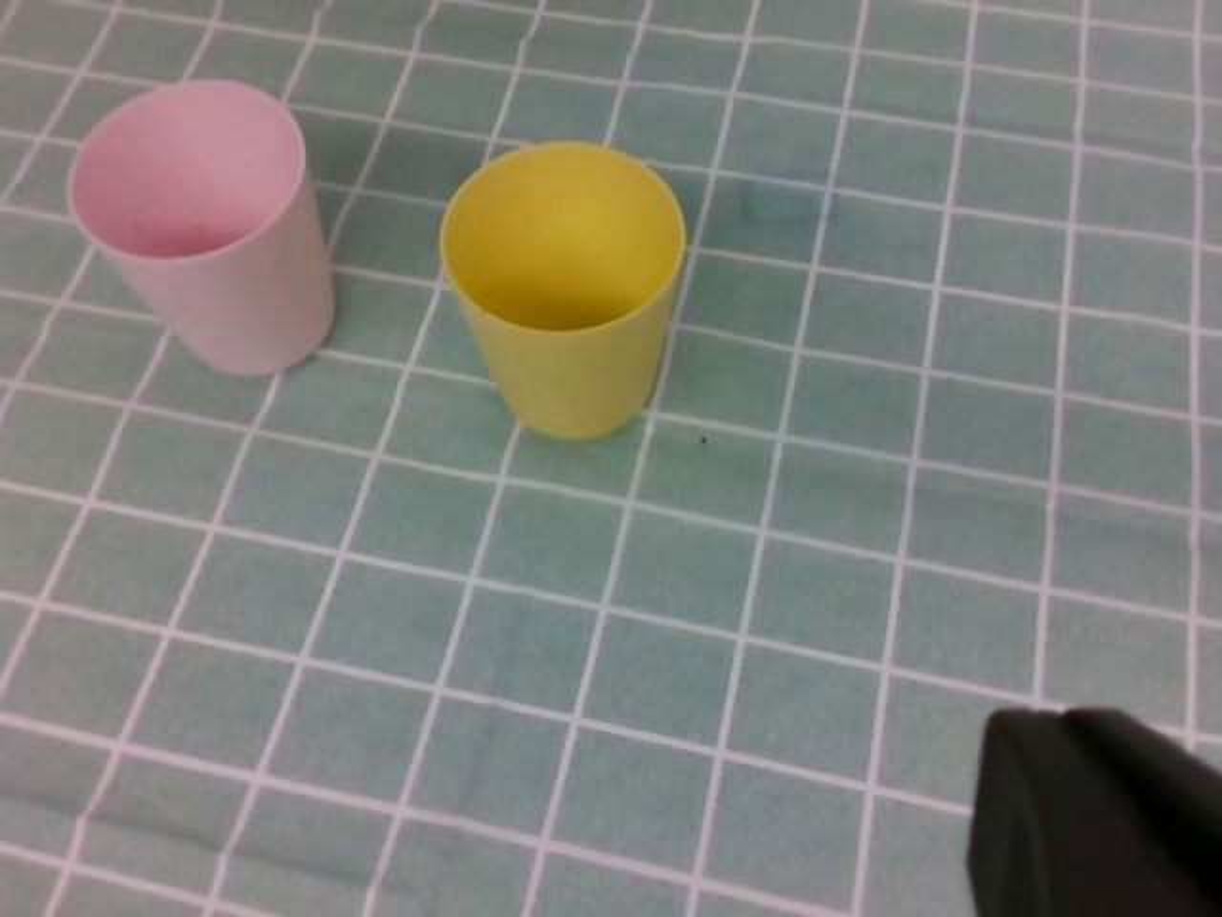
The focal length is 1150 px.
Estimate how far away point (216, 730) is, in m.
0.386
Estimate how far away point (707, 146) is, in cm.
50.0
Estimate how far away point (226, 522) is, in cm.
42.0
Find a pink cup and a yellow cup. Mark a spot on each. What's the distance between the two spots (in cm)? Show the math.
Pink cup: at (203, 220), depth ≈ 43.9 cm
Yellow cup: at (566, 289), depth ≈ 43.6 cm
Difference across the image ≈ 13.9 cm
Depth difference = 43.9 - 43.6 = 0.3 cm
Distance = √(difference across the image² + depth difference²) = √(13.9² + 0.3²) = 13.9 cm
